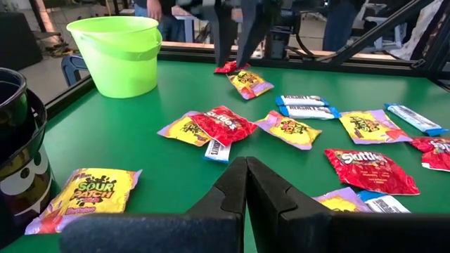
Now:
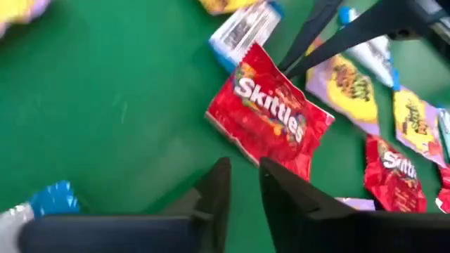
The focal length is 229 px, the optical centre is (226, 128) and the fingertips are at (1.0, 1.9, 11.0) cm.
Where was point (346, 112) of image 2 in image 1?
[294, 144]
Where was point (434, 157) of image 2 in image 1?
[399, 138]
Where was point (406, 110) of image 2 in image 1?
[352, 124]
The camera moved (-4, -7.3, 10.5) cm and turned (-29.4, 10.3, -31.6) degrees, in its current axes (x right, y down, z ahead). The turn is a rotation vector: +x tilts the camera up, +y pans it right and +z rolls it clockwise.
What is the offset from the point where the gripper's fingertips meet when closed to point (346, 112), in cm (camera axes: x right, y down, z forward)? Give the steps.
Same point in image 1: (294, 144)
Lens distortion: small
Corrected for the turn = (294, 144) rotated by (29.4, -10.3, 31.6) degrees = (269, 52)
Parallax in x = 269 - 346 = -77 px
Pixels from centre = 269 - 226 = 43 px
Depth = (focal length × move right - pixels from centre × move ahead) / parallax = (229 × (-4) - 43 × 10.5) / (-77) = (-916 - 451.5) / (-77) = -1367.5 / (-77) = 17.8 cm
Right of the camera ≈ 9.5 cm
Down from the camera ≈ -1.2 cm
Offset = (right, down, depth) - fingertips = (9.5, -1.2, 17.8) - (1.0, 1.9, 11.0) = (8.5, -3.1, 6.8) cm
Is that point where the fingertips would close? no
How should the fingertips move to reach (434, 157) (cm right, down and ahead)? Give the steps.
Same point in image 1: (399, 138)
Lens distortion: small
Corrected for the turn = (399, 138) rotated by (29.4, -10.3, 31.6) degrees = (347, 100)
Parallax in x = 347 - 434 = -87 px
Pixels from centre = 347 - 226 = 121 px
Depth = (focal length × move right - pixels from centre × move ahead) / parallax = (229 × (-4) - 121 × 10.5) / (-87) = (-916 - 1270.5) / (-87) = -2186.5 / (-87) = 25.1 cm
Right of the camera ≈ 23.2 cm
Down from the camera ≈ 3.3 cm
Offset = (right, down, depth) - fingertips = (23.2, 3.3, 25.1) - (1.0, 1.9, 11.0) = (22.2, 1.4, 14.1) cm
Is that point where the fingertips would close? no
